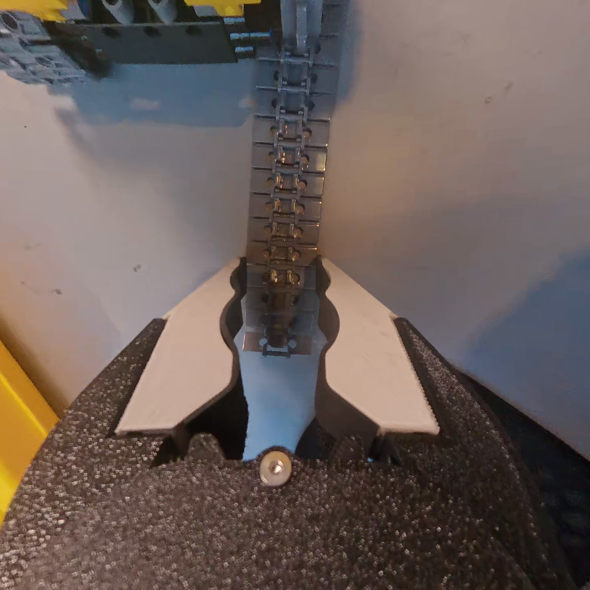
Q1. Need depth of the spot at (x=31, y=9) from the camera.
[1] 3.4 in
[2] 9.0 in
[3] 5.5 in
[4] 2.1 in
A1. [1]

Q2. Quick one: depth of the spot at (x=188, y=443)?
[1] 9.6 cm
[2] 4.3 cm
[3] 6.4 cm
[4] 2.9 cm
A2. [3]

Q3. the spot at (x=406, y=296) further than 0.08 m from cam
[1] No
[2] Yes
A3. [2]

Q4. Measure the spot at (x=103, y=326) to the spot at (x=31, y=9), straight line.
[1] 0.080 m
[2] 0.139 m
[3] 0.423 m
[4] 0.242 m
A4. [2]

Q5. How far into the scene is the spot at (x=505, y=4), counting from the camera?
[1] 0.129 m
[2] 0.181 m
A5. [1]

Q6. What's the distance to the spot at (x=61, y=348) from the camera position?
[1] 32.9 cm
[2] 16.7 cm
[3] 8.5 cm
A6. [2]

